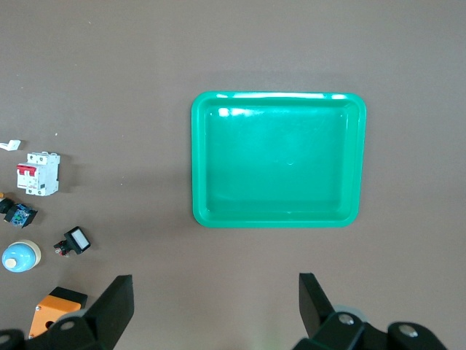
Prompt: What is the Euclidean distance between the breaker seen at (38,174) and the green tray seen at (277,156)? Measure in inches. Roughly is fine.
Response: 18 inches

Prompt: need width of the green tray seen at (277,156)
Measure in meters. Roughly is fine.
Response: 0.33 meters

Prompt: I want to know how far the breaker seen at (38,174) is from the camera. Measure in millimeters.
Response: 502 millimeters

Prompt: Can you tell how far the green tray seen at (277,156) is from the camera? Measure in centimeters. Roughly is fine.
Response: 57 centimeters

